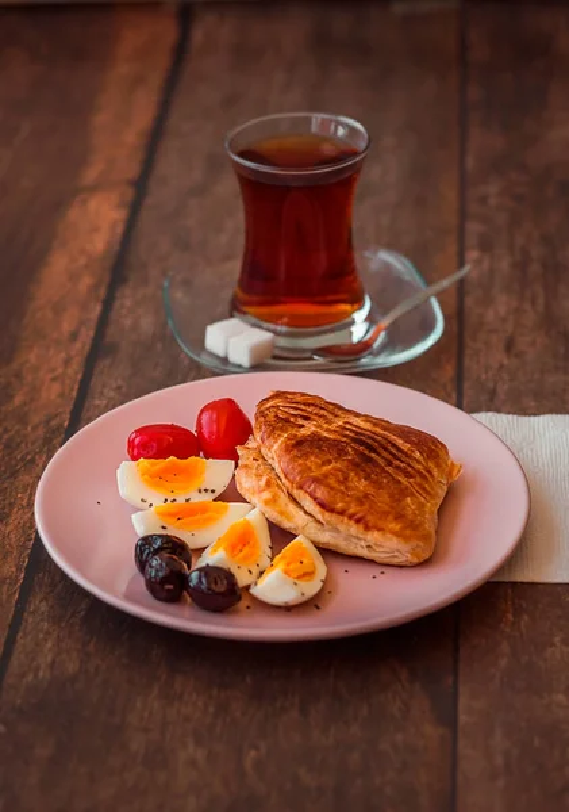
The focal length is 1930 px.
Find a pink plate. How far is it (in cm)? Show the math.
Location: (352, 583)
Edge pixels: (35, 510), (526, 519)
Span in pixels = √((526 - 35)² + (519 - 510)²) = 491 px
True span ≈ 19.3 cm
Distance = focal length × true span / span in pixels = 1930 × 19.3 / 491 = 75.9 cm
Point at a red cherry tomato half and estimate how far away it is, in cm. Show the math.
Location: (162, 443)
Edge pixels: (127, 443), (198, 443)
Span in pixels = 198 - 127 = 71 px
True span ≈ 2.9 cm
Distance = focal length × true span / span in pixels = 1930 × 2.9 / 71 = 78.8 cm
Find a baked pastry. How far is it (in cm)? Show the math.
Location: (346, 477)
Edge pixels: (252, 439), (435, 514)
Span in pixels = √((435 - 252)² + (514 - 439)²) = 198 px
True span ≈ 7.8 cm
Distance = focal length × true span / span in pixels = 1930 × 7.8 / 198 = 76.0 cm
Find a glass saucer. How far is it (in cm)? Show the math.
Location: (376, 283)
Edge pixels: (168, 313), (441, 316)
Span in pixels = √((441 - 168)² + (316 - 313)²) = 273 px
True span ≈ 14.0 cm
Distance = focal length × true span / span in pixels = 1930 × 14.0 / 273 = 99.0 cm
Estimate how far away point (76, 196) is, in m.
1.134
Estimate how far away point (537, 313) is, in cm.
98.6
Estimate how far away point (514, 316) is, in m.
0.983
